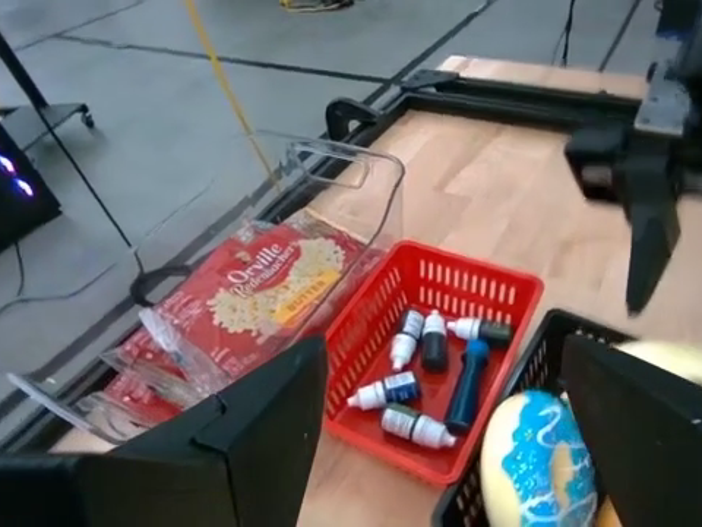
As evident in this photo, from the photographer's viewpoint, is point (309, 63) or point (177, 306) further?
point (309, 63)

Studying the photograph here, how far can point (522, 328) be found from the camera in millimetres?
278

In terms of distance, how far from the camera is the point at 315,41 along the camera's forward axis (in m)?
3.426

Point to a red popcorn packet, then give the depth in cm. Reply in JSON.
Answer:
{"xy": [253, 287], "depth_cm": 35.5}

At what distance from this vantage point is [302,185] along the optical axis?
1.583ft

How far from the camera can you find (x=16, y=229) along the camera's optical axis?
2.163m

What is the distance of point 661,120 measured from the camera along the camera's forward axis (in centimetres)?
47.3

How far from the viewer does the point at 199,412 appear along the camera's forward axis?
0.234 ft

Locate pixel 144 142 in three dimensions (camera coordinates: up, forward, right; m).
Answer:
(0.645, 2.657, -1.099)

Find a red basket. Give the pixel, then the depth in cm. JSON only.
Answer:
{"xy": [443, 328], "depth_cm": 34.2}

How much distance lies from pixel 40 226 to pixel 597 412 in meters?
2.571

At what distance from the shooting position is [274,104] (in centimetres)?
277.0

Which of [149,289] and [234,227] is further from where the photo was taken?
[234,227]

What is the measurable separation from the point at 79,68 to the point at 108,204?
2.071 metres

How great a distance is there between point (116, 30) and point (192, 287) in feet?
15.904

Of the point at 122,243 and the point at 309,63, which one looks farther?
the point at 309,63

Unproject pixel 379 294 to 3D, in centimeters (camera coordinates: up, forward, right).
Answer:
(-2.3, 34.5, 2.1)

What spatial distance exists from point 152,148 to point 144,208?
555mm

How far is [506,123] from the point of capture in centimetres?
56.5
